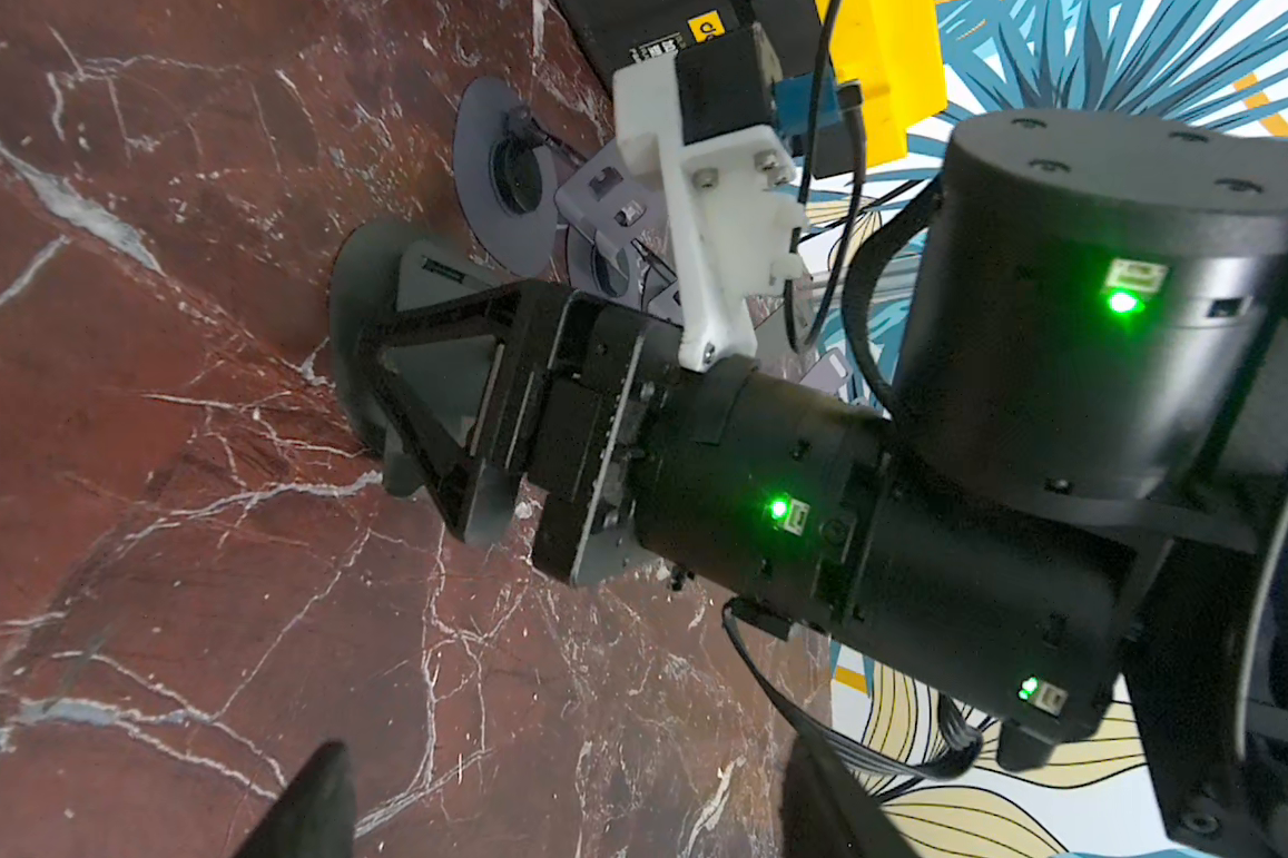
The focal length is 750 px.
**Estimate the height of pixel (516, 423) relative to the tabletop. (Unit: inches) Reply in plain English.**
Pixel (516, 423) is 3.2 in above the tabletop.

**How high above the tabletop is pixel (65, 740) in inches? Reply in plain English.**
Relative to the tabletop, the height of pixel (65, 740) is 0.0 in.

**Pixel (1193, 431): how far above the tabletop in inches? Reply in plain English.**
Pixel (1193, 431) is 8.4 in above the tabletop.

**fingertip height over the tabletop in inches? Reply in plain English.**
The tool tip's height over the tabletop is 5.2 in.

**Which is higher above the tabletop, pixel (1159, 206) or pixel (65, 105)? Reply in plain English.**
Of pixel (1159, 206) and pixel (65, 105), pixel (1159, 206) is higher.

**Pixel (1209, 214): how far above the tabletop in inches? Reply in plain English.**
Pixel (1209, 214) is 8.5 in above the tabletop.

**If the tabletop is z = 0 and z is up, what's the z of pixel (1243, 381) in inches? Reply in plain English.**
Pixel (1243, 381) is 8.7 in above the tabletop.

